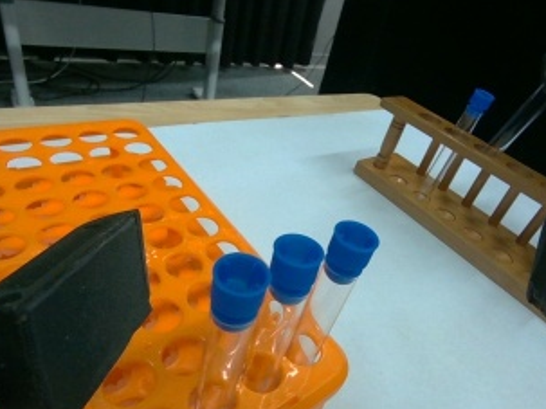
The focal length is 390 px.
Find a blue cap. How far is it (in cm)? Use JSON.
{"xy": [240, 271], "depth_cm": 11.3}
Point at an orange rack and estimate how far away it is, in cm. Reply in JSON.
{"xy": [26, 181], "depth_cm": 21.8}
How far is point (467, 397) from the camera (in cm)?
23.3
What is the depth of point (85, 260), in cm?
6.6
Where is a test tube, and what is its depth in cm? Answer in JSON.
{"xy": [300, 253], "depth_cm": 12.5}
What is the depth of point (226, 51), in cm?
226.1
